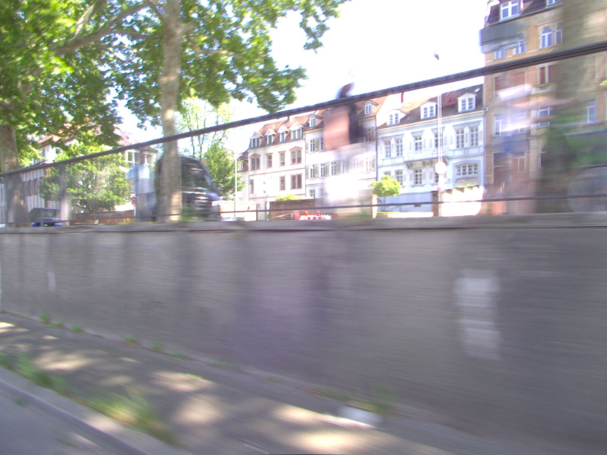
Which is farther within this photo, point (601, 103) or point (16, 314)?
point (16, 314)

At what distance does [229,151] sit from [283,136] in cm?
66

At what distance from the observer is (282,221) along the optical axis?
383 cm

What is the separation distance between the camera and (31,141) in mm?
26288

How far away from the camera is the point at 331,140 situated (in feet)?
12.5

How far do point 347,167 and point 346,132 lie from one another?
62 cm

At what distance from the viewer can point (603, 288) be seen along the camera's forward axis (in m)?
2.14

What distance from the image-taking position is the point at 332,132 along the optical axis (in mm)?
3331

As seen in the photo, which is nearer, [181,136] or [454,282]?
[454,282]

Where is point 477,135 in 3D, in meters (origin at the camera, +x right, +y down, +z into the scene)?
(1.23, -0.63, 2.64)

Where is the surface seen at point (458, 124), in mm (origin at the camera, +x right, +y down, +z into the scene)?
(1138, -726, 2739)

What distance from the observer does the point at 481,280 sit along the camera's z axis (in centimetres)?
246

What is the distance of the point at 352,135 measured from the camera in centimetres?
394

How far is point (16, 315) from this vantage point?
20.6 ft

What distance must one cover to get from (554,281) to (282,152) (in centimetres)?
239

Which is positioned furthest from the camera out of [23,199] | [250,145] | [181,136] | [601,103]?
[23,199]

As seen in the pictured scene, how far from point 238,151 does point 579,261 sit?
9.84 ft

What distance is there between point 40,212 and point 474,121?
22.2ft

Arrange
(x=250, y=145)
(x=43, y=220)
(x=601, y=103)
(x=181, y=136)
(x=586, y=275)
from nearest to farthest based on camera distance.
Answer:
1. (x=586, y=275)
2. (x=601, y=103)
3. (x=250, y=145)
4. (x=181, y=136)
5. (x=43, y=220)

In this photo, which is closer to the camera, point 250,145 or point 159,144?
point 250,145

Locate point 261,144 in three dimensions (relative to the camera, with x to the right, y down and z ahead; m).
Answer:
(-0.42, -0.79, 3.72)

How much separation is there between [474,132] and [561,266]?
1010 millimetres

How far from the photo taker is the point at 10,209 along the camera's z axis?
6904mm
